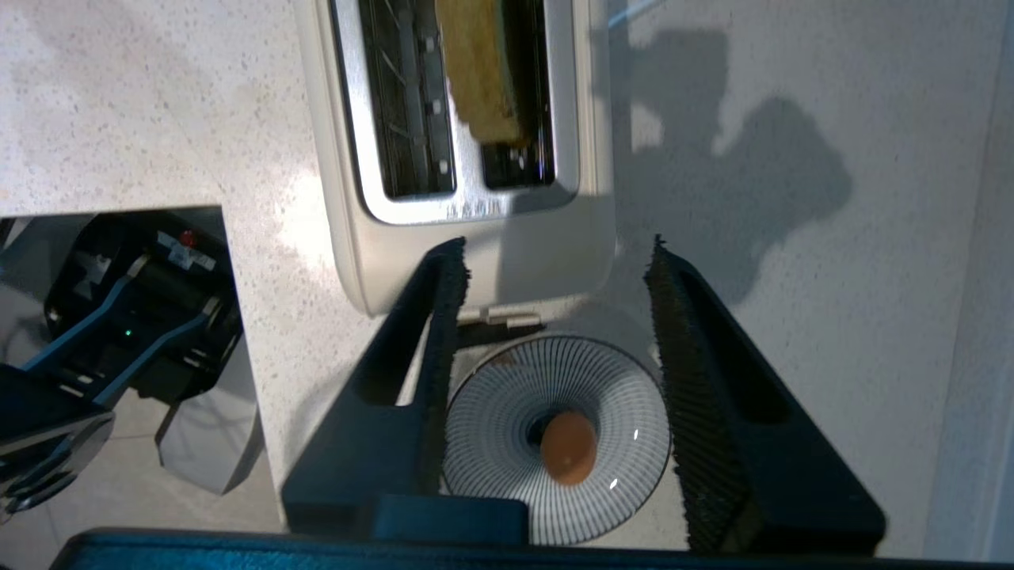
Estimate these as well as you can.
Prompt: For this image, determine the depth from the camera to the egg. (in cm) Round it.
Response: 37

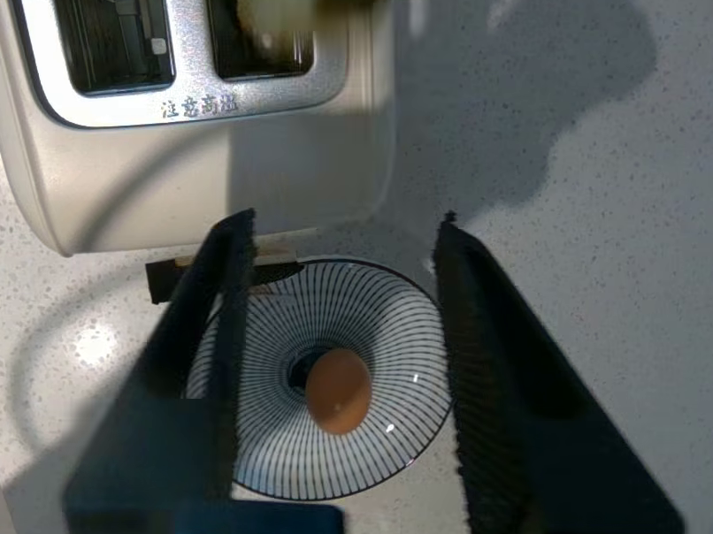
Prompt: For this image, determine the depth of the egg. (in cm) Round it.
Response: 34

